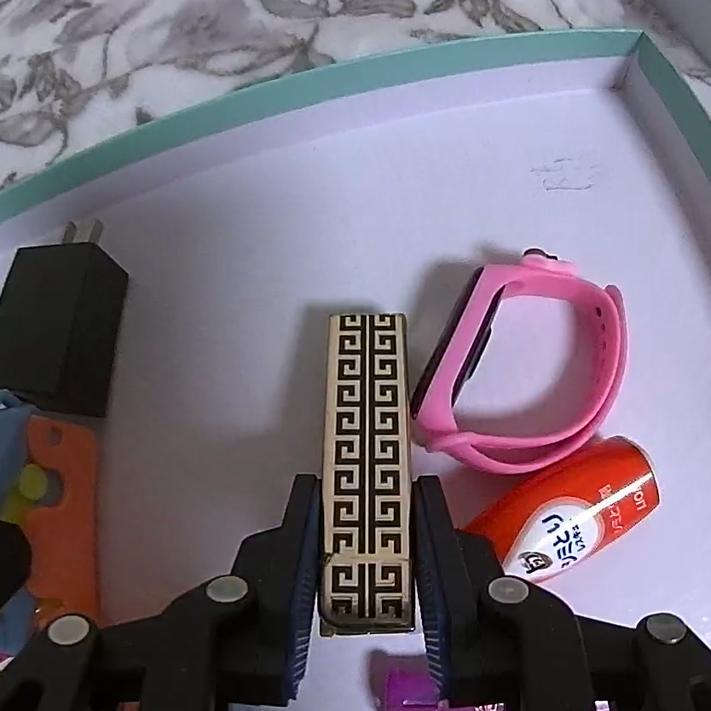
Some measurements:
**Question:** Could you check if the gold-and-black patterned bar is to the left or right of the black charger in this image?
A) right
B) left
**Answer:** A

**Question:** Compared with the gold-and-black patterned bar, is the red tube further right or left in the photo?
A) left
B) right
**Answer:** B

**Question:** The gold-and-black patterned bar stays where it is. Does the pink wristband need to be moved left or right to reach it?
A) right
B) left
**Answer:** B

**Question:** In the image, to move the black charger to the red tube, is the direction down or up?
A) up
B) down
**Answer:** B

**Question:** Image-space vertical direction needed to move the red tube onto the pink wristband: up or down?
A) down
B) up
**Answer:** B

